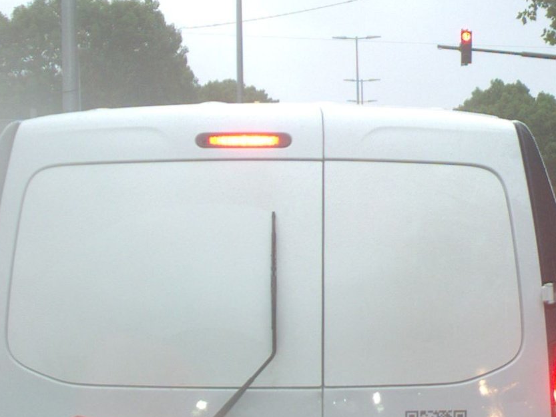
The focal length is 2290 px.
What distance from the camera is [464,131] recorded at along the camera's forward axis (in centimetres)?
571

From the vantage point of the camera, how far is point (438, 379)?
17.9ft

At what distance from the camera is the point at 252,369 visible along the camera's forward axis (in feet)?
18.0

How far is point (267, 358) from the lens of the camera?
548cm

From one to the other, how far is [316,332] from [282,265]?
0.18 meters

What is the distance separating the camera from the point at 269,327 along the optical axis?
18.0 feet

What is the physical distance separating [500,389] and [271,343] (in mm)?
563

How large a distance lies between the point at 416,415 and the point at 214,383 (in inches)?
19.3

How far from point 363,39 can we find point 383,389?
84cm

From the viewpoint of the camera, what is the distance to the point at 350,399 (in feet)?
18.0

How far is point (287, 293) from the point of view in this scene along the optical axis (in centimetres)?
551

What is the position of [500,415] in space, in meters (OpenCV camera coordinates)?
(0.54, 0.50, 5.49)

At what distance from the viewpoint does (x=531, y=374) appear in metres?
5.50

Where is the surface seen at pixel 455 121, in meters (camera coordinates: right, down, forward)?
(0.43, -0.21, 5.50)

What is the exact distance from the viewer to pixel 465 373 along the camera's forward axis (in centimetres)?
549

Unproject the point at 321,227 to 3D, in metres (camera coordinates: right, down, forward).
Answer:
(0.10, 0.05, 5.50)

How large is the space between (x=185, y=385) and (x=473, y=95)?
0.98m
